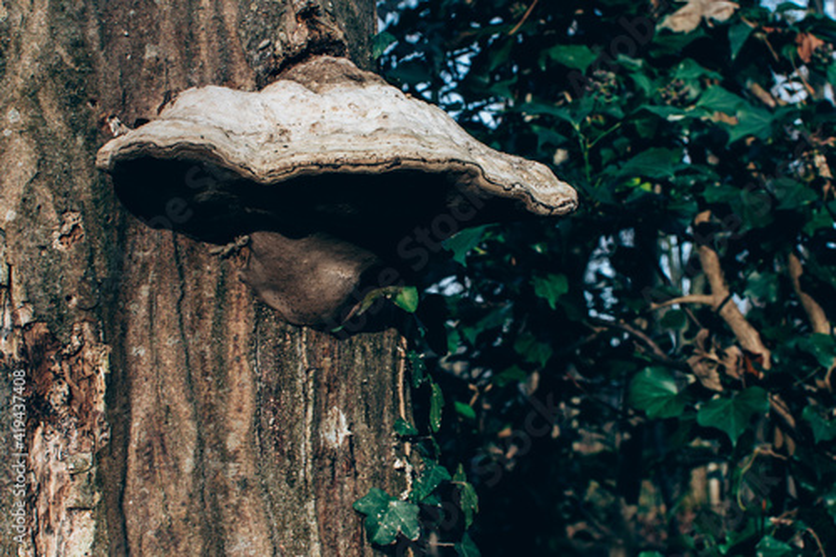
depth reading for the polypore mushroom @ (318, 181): 447 millimetres.
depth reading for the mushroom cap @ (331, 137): 446 millimetres.
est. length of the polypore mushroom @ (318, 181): 284 millimetres.
